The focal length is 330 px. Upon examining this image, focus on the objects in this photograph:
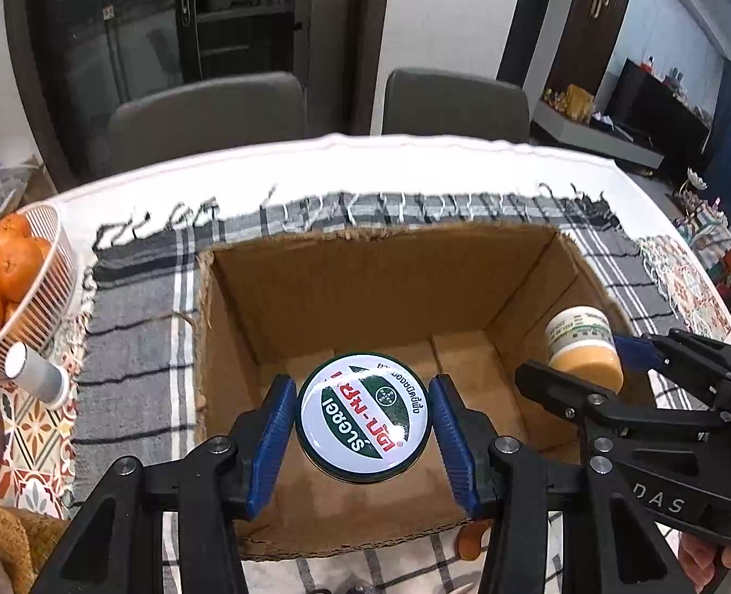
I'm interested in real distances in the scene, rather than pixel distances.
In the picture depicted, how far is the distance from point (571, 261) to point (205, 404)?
0.757 feet

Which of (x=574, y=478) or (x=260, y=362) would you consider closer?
(x=574, y=478)

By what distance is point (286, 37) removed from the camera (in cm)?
122.9

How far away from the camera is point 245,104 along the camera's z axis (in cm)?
45.9

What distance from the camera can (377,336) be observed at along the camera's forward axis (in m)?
0.275

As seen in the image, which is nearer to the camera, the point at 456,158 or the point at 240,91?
the point at 240,91

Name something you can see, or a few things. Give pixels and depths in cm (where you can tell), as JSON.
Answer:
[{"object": "grey cylinder", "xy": [37, 377]}, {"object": "open cardboard box", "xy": [382, 267], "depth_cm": 19.9}]

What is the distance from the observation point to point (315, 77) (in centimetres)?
129.7

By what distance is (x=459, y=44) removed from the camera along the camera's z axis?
3.554 ft

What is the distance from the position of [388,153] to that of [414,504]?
493 mm

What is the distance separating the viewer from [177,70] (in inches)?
37.84

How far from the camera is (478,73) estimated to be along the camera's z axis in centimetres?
121.7

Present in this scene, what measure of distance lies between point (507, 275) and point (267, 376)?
0.211 metres

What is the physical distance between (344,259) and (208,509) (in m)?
0.150

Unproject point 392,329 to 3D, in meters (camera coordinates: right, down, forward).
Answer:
(0.022, 0.027, 0.270)

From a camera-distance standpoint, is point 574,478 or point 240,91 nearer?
point 574,478

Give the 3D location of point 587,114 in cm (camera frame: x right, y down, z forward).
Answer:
(177.6, -145.6, 191.1)

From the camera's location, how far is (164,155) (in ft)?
1.516
